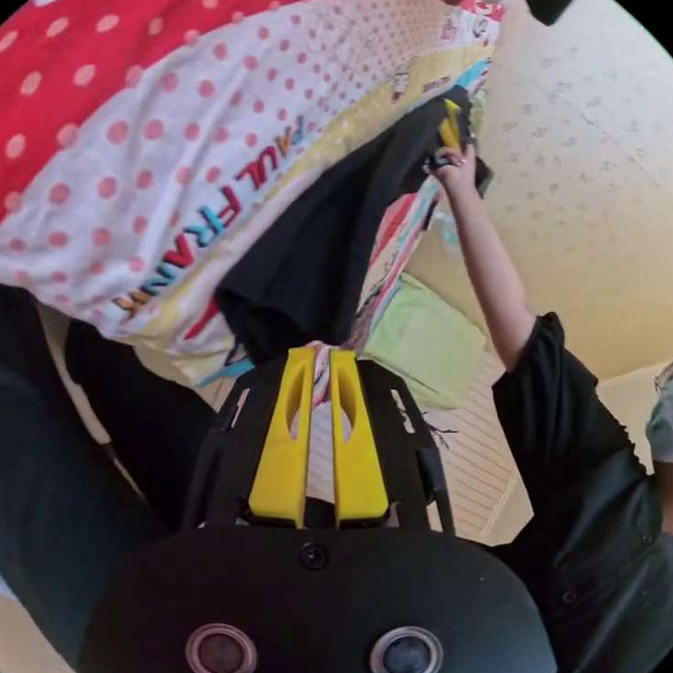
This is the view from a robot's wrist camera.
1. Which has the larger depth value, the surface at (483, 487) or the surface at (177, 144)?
The surface at (483, 487).
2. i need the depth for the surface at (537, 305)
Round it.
6ft.
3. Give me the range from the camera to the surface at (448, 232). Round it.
5ft.
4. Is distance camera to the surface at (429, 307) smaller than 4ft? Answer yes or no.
No.
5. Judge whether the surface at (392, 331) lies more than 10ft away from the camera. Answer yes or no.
No.
